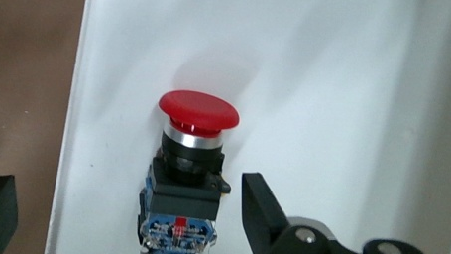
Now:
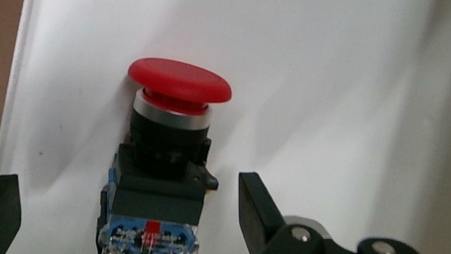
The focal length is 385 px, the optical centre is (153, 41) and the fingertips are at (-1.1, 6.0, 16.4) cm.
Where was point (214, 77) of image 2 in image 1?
[226, 107]
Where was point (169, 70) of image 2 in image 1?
[191, 104]
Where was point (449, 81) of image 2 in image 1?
[424, 103]
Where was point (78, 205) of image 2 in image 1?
[122, 205]
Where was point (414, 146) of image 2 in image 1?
[398, 156]
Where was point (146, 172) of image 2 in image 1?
[175, 180]
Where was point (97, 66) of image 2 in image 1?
[134, 97]
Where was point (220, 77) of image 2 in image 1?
[230, 106]
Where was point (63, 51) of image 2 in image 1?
[110, 88]
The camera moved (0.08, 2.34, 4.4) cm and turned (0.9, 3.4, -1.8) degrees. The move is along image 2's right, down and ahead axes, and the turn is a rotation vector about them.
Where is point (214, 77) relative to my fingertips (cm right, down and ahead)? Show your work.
Same point in image 1: (226, 107)
Lens distortion: small
With the camera's turn undone = (226, 107) rotated by (-0.9, -3.4, 1.8) degrees = (201, 114)
Parallax in y = 114 − 77 = 37 px
Pixels from centre = 114 − 41 = 73 px
Depth = (focal length × move down − pixels from centre × move ahead) / parallax = (385 × 2.34 − 73 × 4.4) / 37 = (900.9 − 321.2) / 37 = 579.7 / 37 = 15.7 cm
Right of the camera = (x − centre x) × depth / focal length = (214 − 153) × 15.7 / 385 = 2.5 cm
Down from the camera = (y − centre y) × depth / focal length = (77 − 41) × 15.7 / 385 = 1.5 cm
From the fingertips = (right, down, depth) − fingertips = (2.5, 1.5, 15.7) − (-1.1, 6.0, 16.4) = (3.6, -4.5, -0.7) cm
Between the fingers? no
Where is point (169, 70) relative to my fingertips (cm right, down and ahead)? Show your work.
Same point in image 1: (191, 104)
Lens distortion: small
With the camera's turn undone = (191, 104) rotated by (-0.9, -3.4, 1.8) degrees = (166, 111)
Parallax in y = 111 − 70 = 41 px
Pixels from centre = 111 − 41 = 70 px
Depth = (focal length × move down − pixels from centre × move ahead) / parallax = (385 × 2.34 − 70 × 4.4) / 41 = (900.9 − 308) / 41 = 592.9 / 41 = 14.5 cm
Right of the camera = (x − centre x) × depth / focal length = (169 − 153) × 14.5 / 385 = 0.6 cm
Down from the camera = (y − centre y) × depth / focal length = (70 − 41) × 14.5 / 385 = 1.1 cm
From the fingertips = (right, down, depth) − fingertips = (0.6, 1.1, 14.5) − (-1.1, 6.0, 16.4) = (1.7, -4.9, -1.9) cm
Between the fingers? no
